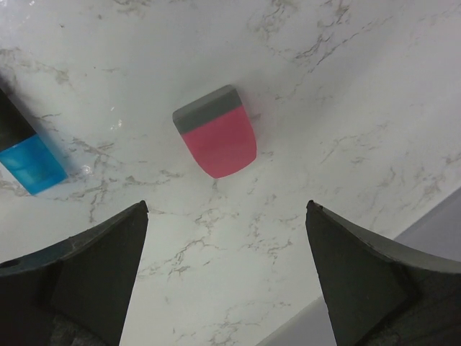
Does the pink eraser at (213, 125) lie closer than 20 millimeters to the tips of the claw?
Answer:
no
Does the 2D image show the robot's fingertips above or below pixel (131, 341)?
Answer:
above
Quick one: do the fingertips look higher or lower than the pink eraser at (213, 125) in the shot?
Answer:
lower
